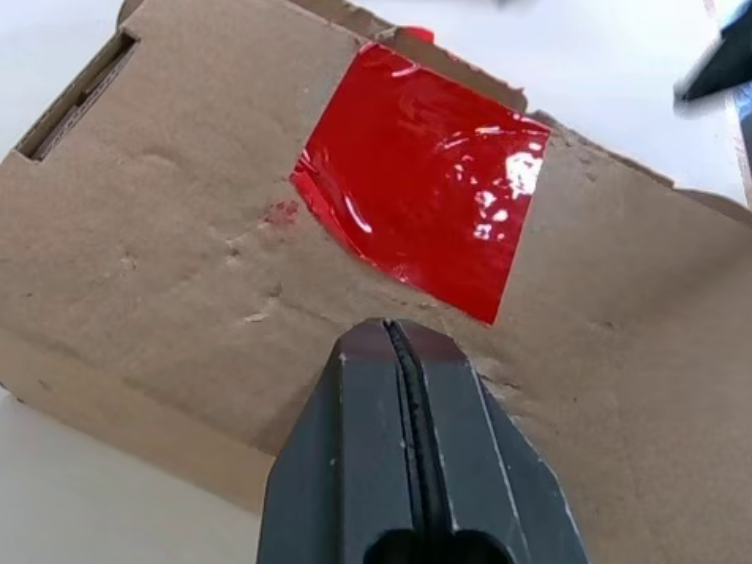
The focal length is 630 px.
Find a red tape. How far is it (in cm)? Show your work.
Pixel: (425, 179)
Opposite edges: (316, 125), (522, 228)
Apparent size = √((522 - 316)² + (228 - 125)²) = 230 px
Real size ≈ 4.5 cm
Distance from the camera = focal length · real size / apparent size = 630 · 4.5 / 230 = 12.3 cm
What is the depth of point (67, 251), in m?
0.10
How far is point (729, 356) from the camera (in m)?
0.12
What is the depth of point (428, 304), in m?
0.11
